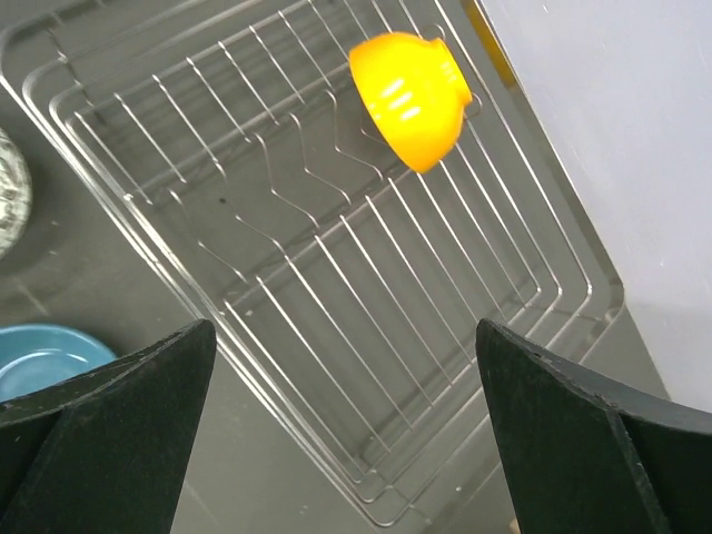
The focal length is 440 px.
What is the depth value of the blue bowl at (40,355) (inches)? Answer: The camera sees the blue bowl at a depth of 11.8 inches.
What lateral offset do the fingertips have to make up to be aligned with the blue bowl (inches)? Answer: The horizontal offset in the image from the tool tip to the blue bowl is 8.5 inches to the left.
